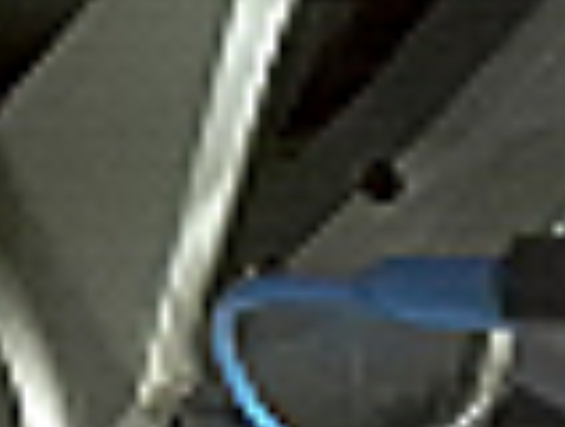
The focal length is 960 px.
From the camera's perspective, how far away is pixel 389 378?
28.0 centimetres

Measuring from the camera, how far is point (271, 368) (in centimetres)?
24.1

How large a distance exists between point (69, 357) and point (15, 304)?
0.060 feet

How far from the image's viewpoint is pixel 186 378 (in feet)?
0.679

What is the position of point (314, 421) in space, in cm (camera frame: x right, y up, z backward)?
(0.9, -5.8, -26.6)

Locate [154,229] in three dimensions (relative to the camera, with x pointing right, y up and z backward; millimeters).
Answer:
(-27, -3, -198)

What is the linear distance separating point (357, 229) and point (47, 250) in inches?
2.85

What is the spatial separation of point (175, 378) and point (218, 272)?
0.084 feet

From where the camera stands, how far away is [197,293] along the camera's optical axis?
0.199 meters

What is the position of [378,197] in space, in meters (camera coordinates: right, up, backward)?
(0.019, 0.003, -0.188)

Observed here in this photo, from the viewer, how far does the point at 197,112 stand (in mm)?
191

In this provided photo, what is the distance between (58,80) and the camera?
212 millimetres

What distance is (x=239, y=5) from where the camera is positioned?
0.184m

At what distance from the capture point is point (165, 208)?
197 mm

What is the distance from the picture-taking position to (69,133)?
0.211 m
